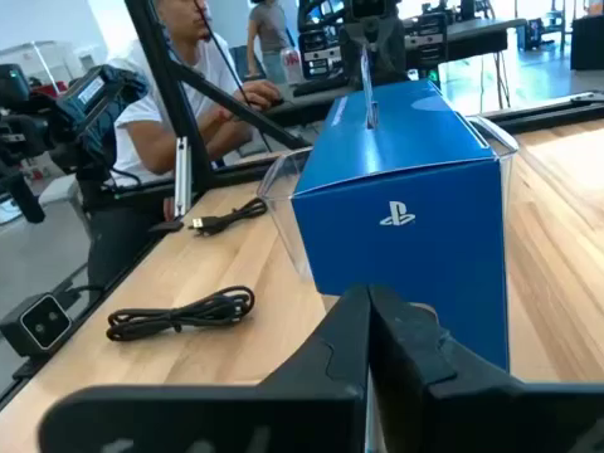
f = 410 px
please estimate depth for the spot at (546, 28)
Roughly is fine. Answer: The spot at (546, 28) sits about 423 cm away.
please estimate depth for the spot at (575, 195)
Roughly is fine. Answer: The spot at (575, 195) sits about 43 cm away.
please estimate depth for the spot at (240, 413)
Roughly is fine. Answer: The spot at (240, 413) sits about 4 cm away.
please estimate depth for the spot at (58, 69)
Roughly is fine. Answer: The spot at (58, 69) sits about 449 cm away.
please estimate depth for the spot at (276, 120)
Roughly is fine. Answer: The spot at (276, 120) sits about 108 cm away.
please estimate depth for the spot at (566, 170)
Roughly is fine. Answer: The spot at (566, 170) sits about 49 cm away.
